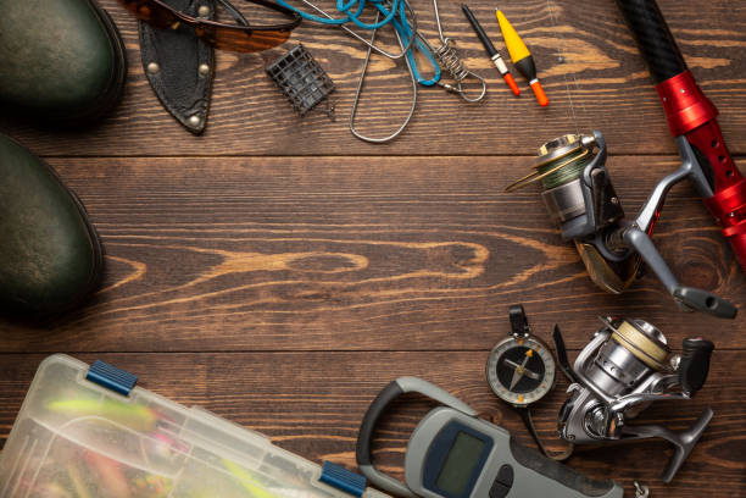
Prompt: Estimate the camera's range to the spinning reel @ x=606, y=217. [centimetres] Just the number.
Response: 54.2

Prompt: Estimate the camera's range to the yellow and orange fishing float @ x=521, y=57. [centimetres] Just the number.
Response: 57.5

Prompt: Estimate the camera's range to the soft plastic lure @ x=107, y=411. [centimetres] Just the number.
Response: 55.7

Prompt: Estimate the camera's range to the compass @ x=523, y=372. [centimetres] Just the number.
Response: 56.8

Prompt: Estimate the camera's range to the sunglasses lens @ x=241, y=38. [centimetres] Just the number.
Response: 57.1

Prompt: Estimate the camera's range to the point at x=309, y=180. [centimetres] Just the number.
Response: 58.4

